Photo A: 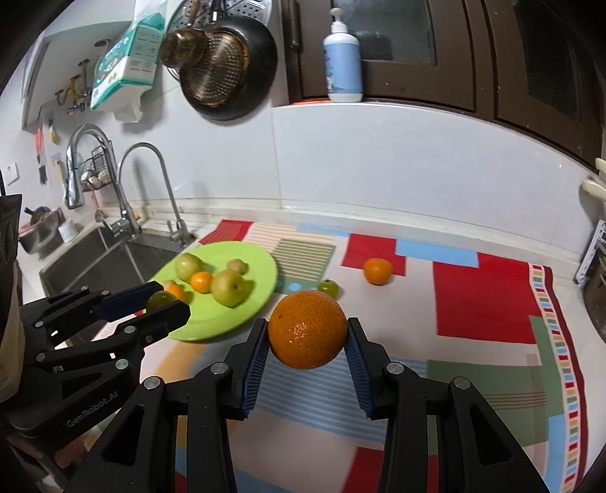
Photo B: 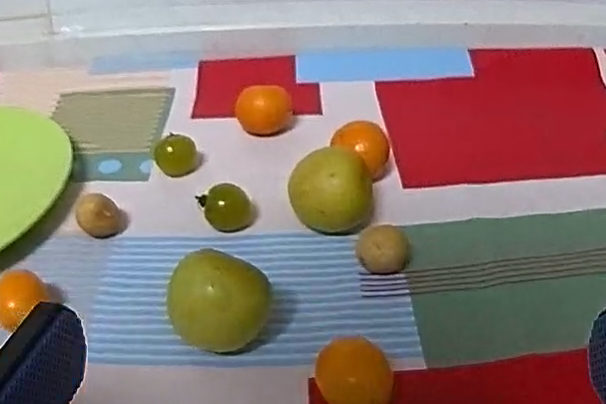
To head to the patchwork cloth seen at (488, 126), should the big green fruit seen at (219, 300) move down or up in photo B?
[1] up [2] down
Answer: [1] up
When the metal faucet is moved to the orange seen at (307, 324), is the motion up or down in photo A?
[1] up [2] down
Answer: [2] down
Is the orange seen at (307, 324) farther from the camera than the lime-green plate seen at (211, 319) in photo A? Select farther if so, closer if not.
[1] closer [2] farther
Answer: [1] closer
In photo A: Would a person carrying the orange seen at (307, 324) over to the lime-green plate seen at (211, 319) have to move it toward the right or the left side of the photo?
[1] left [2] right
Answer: [1] left
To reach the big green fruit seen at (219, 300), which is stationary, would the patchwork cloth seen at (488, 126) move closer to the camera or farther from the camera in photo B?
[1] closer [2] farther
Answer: [1] closer
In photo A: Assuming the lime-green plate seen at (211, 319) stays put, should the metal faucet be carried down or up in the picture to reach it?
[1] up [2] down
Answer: [2] down
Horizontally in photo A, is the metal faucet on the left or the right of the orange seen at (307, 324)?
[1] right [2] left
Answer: [2] left
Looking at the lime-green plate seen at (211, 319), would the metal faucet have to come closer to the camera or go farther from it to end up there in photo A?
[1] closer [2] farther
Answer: [1] closer
